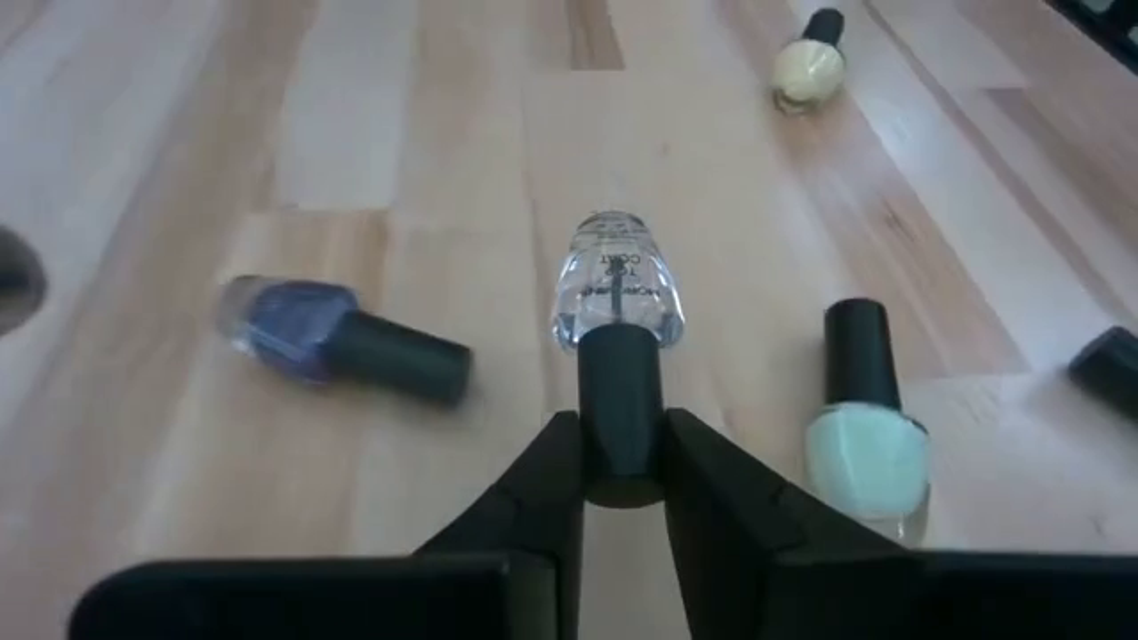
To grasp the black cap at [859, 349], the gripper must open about 1.5 cm.
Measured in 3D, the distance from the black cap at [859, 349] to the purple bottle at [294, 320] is 13.7 cm.
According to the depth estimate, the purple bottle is 13.7 cm from the camera.
